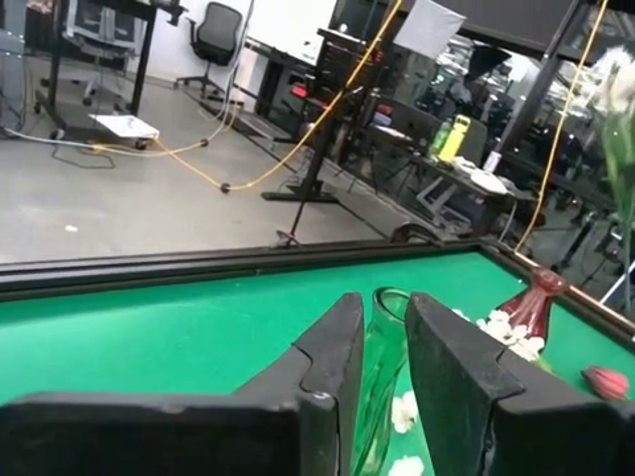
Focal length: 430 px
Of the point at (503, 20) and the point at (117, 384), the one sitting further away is the point at (503, 20).
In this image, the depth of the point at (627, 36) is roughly 2.89 m.
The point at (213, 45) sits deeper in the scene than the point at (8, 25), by 2.29 m.
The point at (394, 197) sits 3.78 m from the camera.
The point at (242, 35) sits 4.26 m from the camera.
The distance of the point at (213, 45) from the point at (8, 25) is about 2.52 m.
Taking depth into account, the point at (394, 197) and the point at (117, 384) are 3.63 m apart.
